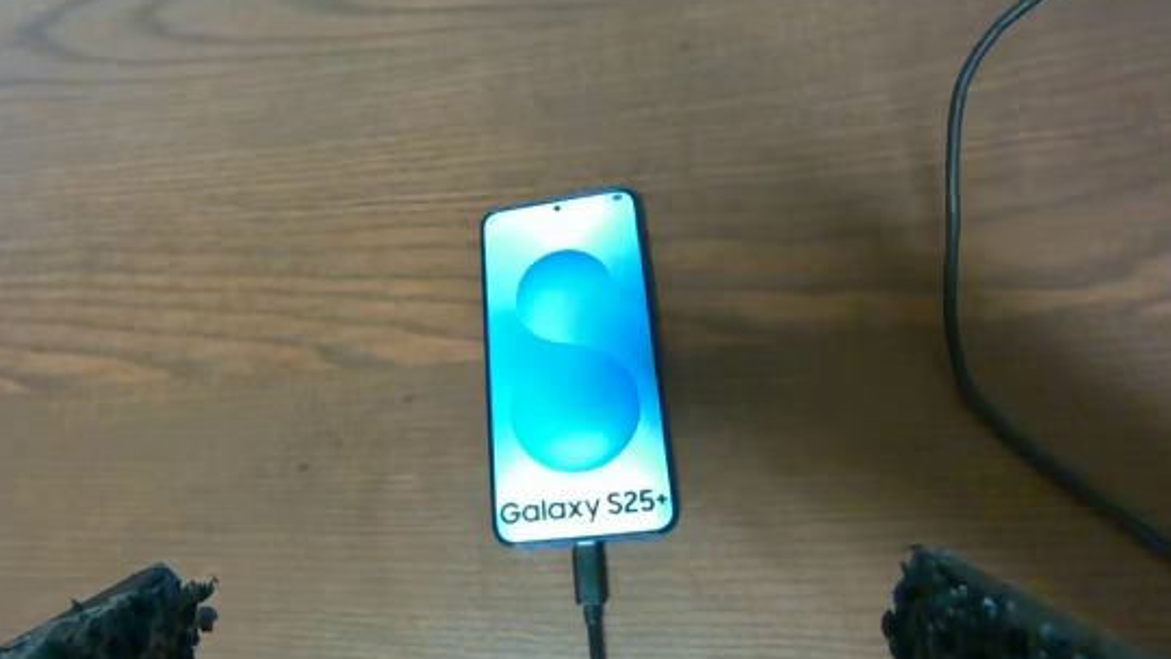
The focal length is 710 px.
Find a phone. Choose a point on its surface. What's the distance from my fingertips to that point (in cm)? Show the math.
Where the fingertips would meet: pixel (525, 632), depth ≈ 9.5 cm
Phone: pixel (584, 486), depth ≈ 28.6 cm
Forward = object depth - fingertip depth = 28.6 - 9.5 = 19.1 cm
Right of the fingertips ≈ 2.4 cm
Down from the fingertips ≈ 1.1 cm
Total distance = √(forward² + right² + down²) = √(19.1² + 2.4² + 1.1²) = 19.3 cm
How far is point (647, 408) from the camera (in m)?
0.29
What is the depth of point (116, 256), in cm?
38.4
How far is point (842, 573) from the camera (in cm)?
26.5
